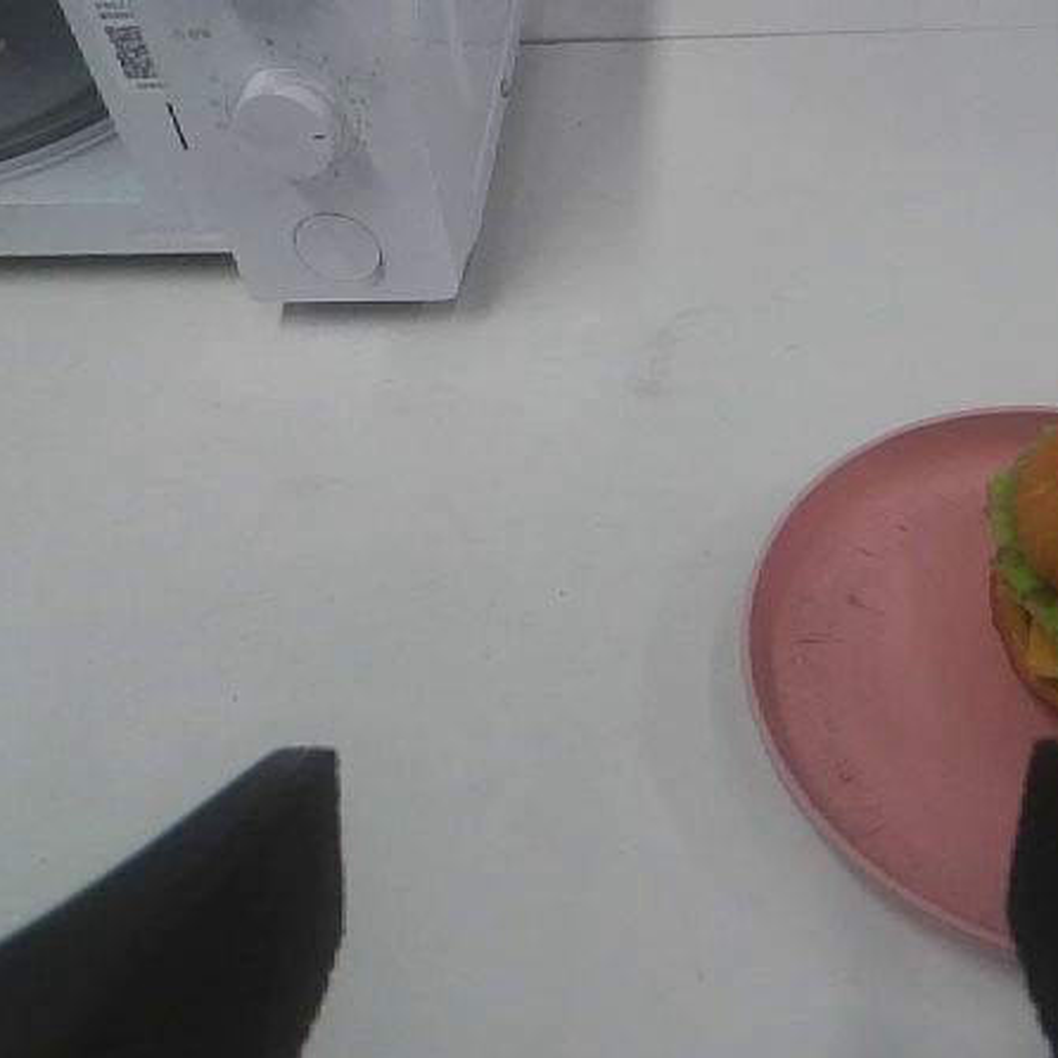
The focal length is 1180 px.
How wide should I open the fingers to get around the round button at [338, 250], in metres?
0.036 m

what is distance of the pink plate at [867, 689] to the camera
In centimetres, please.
39.6 cm

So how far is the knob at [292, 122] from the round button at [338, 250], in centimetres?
7.1 cm

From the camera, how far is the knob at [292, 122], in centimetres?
43.4 cm

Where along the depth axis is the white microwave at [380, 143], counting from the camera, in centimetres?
45.7 cm

